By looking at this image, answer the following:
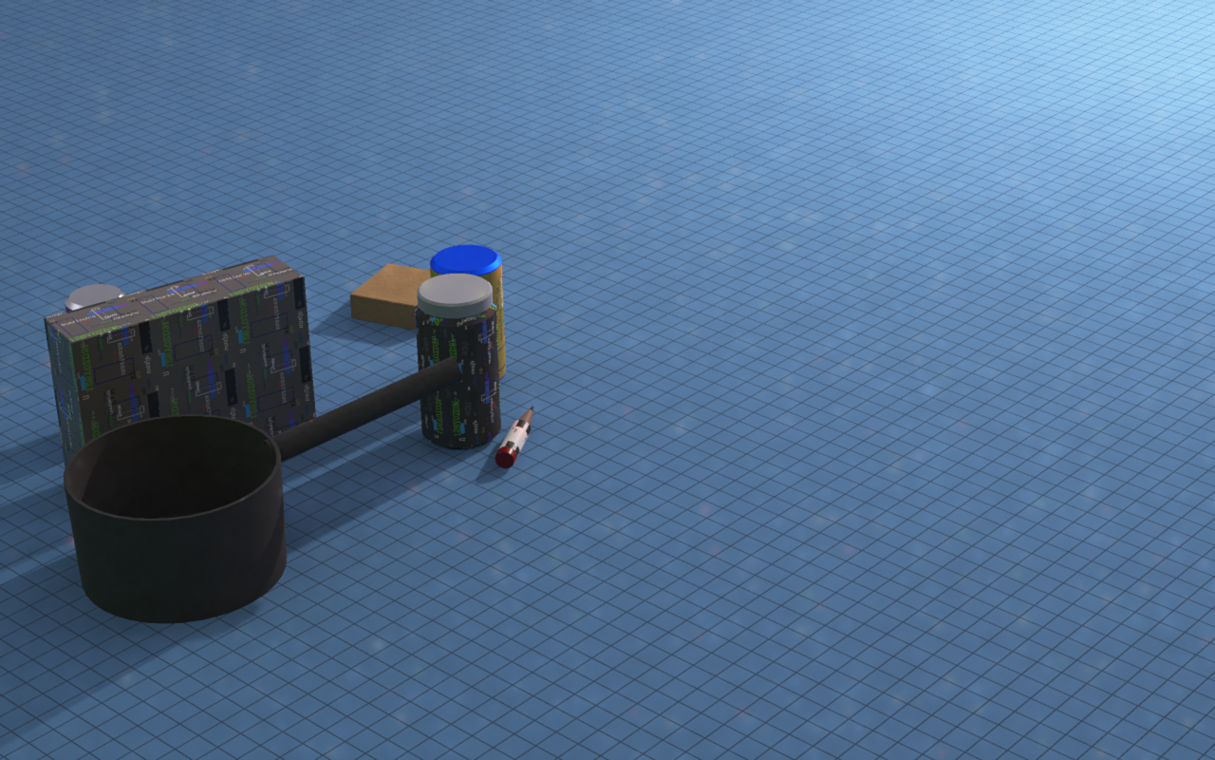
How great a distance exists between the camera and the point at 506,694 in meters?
1.654

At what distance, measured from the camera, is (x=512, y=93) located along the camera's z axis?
109.67 inches

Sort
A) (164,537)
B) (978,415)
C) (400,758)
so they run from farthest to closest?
(978,415) → (164,537) → (400,758)

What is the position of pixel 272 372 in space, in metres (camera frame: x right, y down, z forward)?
(-0.292, -0.006, 1.955)

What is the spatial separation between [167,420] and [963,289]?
84.5cm

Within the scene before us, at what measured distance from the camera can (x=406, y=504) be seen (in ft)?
6.233

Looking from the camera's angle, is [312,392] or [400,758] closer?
[400,758]

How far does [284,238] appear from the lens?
2.398 m

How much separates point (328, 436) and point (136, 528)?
19.0cm

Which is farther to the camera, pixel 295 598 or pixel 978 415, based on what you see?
pixel 978 415

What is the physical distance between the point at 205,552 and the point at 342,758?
0.225 meters

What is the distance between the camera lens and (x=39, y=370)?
2.132m

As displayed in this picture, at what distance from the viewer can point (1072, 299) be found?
223.9 centimetres

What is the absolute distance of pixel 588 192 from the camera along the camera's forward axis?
2.501 metres

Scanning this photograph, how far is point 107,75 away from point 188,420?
114.0 cm

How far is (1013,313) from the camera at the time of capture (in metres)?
2.212

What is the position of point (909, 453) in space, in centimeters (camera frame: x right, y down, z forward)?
(26.6, 6.5, 196.6)
